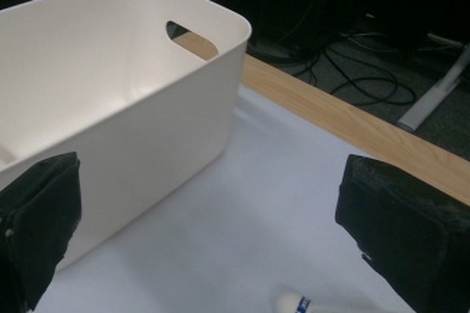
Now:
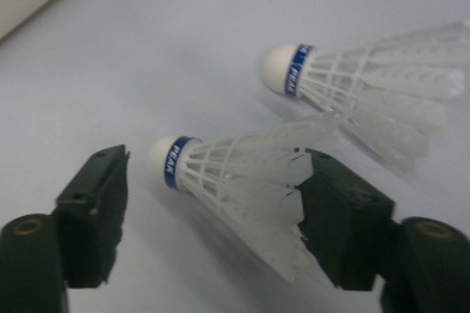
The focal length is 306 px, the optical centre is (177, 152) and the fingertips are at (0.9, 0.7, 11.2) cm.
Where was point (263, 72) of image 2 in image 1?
[275, 307]
